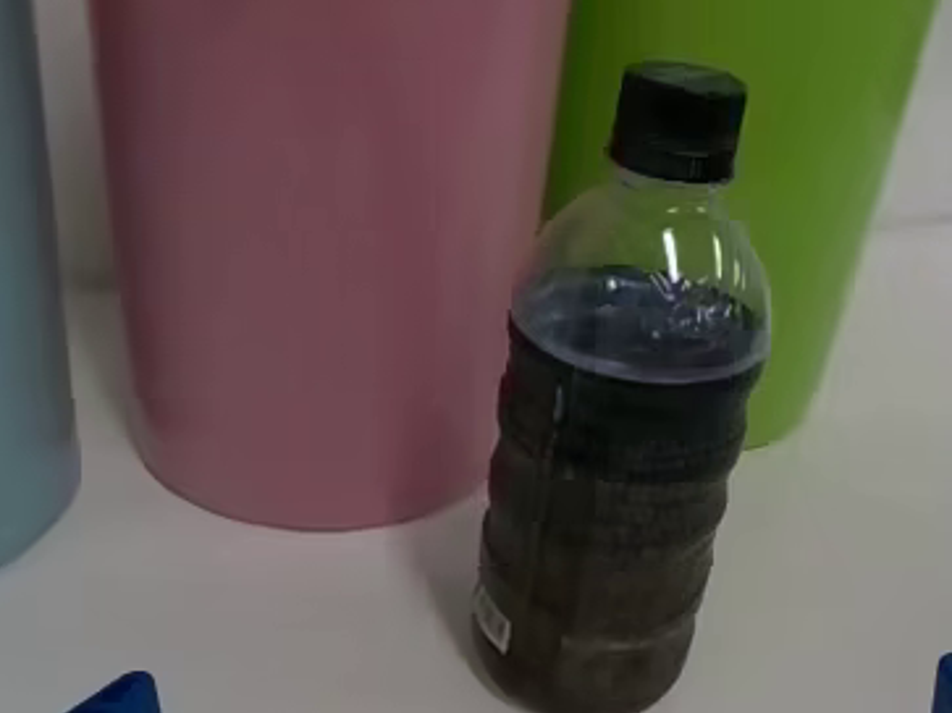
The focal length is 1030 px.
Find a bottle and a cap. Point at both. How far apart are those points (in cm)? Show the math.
Bottle: pixel (638, 342), depth: about 24.4 cm
Cap: pixel (677, 121), depth: about 23.4 cm
Difference across the image: about 5.0 cm
Depth difference = 24.4 - 23.4 = 1.0 cm
Straight-line distance = sqrt(difference across the image^2 + depth difference^2) = sqrt(5.0^2 + 1.0^2) = 5.1 cm
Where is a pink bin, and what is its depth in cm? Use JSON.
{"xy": [326, 111], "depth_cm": 28.9}
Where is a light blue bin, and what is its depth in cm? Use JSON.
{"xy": [3, 431], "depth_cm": 31.5}
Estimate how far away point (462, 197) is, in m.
0.321
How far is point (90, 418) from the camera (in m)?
0.412
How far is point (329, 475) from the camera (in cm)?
35.7
